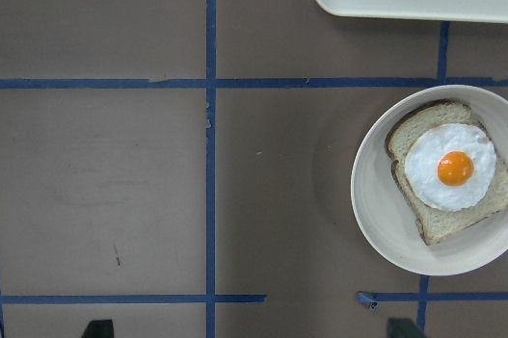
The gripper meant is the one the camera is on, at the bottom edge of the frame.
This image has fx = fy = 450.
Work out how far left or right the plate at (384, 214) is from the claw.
right by 17.4cm

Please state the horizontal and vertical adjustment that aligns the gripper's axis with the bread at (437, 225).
right by 22.7cm / down by 3.5cm

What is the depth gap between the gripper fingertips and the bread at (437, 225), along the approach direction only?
31.1cm

